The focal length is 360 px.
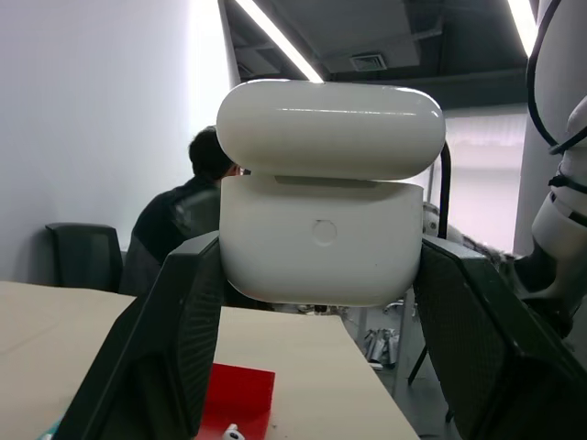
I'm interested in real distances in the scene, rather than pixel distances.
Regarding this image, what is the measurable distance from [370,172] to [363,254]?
2.0cm

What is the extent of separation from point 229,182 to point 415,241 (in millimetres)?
48

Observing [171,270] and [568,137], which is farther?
[568,137]

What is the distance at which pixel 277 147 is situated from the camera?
7.8 cm

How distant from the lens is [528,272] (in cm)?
35.1

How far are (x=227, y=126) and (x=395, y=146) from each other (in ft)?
0.119

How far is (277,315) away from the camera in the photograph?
0.678 m

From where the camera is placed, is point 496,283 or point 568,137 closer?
point 496,283

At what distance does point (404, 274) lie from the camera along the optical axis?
8.8 centimetres

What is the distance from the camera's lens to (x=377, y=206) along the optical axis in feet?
0.288

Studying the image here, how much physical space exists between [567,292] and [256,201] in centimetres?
36.5

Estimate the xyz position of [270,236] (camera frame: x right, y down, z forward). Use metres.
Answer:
(-0.006, 0.004, 0.088)

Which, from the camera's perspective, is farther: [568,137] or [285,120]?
[568,137]

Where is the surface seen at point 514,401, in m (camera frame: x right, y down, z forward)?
(0.040, 0.033, 0.064)

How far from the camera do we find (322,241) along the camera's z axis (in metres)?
0.088

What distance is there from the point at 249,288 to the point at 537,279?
35.5cm

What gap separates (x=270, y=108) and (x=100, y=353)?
0.057m

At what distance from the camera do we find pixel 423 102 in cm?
7.9

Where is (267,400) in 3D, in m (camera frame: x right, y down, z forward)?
(-0.023, 0.162, 0.324)

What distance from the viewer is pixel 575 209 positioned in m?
0.305

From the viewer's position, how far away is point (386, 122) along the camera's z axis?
7.5 centimetres
